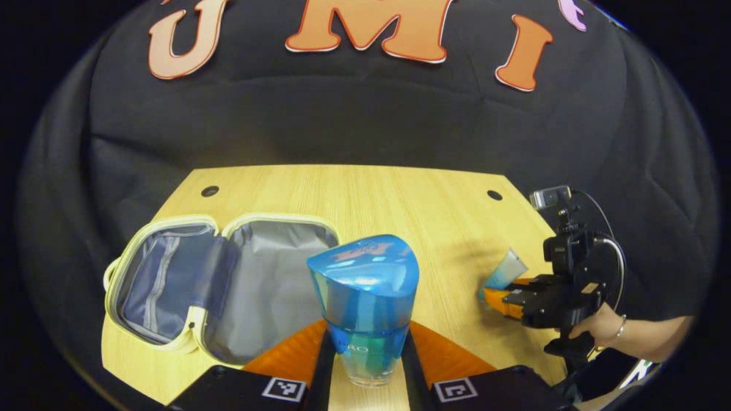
Along the viewing direction, how far away is the spot at x=227, y=155 in centimetres? Maybe 63.3 cm.
how far is it the spot at x=398, y=305 to the open yellow-trimmed grey-lined suitcase near x=222, y=285
Measure in centimetres. Just about 36.3 cm.
What's the depth of the open yellow-trimmed grey-lined suitcase near x=222, y=285 in this frame in centimetres? Its depth is about 32.2 cm.
If you measured straight from the spot at x=425, y=181 to the spot at x=393, y=286 with a ruler, what would you get in centimetres? Estimated: 67.3 cm.
I'd like to know how much farther the spot at x=246, y=310 is than the spot at x=398, y=305 from where the camera is. Measure in centimetres. About 22.7 cm further away.
please estimate depth for the spot at x=343, y=179
Measure in centimetres. Roughly 68.8 cm from the viewpoint.
Can you tell how far the spot at x=393, y=286 is from the camera in centimetres? Approximately 8.6 cm.
